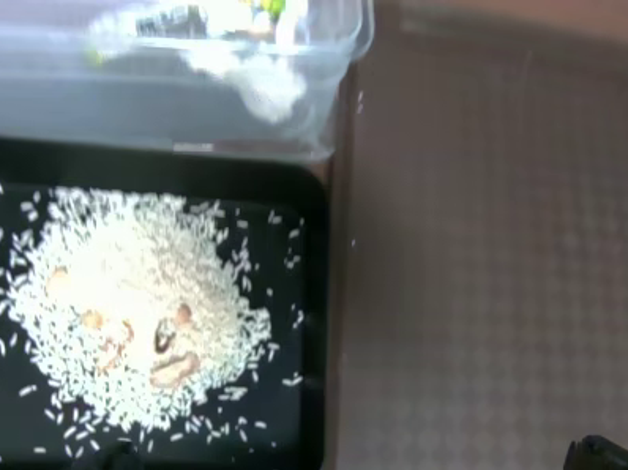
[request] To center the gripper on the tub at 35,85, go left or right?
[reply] Pretty sure it's left.
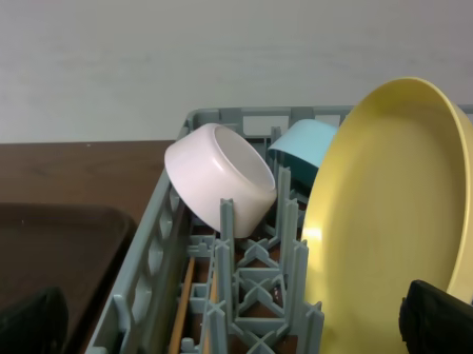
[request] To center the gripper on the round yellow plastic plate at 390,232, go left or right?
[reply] Pretty sure it's right.
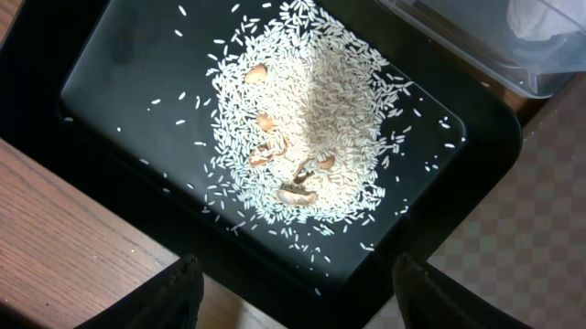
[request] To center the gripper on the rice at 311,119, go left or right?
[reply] Pretty sure it's right.
